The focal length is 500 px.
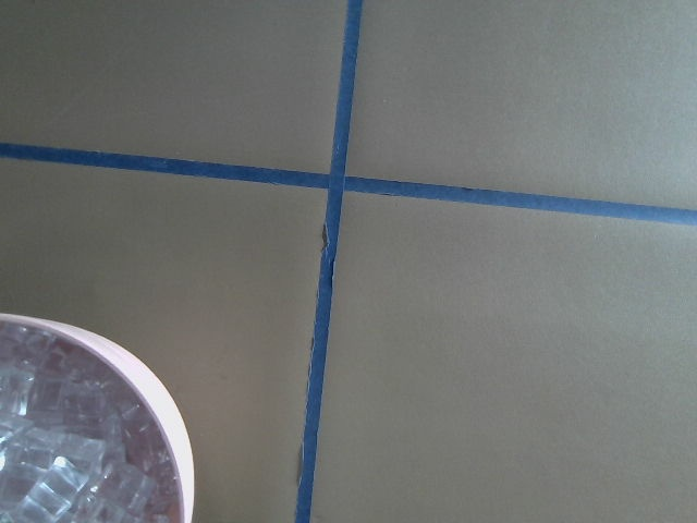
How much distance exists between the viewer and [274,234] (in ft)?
1.126

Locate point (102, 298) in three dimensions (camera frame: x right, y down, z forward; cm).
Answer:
(-16.8, 2.6, 34.3)

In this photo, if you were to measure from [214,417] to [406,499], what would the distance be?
0.468 ft

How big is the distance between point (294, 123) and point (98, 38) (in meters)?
0.146

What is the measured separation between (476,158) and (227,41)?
0.188 metres

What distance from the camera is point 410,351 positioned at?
1.126 ft

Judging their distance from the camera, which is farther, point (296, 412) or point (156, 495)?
point (296, 412)

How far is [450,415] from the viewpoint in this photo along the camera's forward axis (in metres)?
0.343

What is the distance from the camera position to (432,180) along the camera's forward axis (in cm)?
34.3

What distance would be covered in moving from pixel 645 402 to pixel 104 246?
0.385m

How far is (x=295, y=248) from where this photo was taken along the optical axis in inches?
13.51

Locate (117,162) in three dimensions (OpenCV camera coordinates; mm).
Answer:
(-159, -66, 343)

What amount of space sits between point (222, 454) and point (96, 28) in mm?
303

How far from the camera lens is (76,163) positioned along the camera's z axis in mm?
343

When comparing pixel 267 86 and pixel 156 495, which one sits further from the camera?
pixel 267 86

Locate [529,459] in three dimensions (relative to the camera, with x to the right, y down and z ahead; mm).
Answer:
(123, 136, 343)

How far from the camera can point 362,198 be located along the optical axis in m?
0.343

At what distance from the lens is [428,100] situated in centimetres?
34.3

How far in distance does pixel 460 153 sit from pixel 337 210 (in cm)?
9.3

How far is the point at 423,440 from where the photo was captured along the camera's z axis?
34.3cm
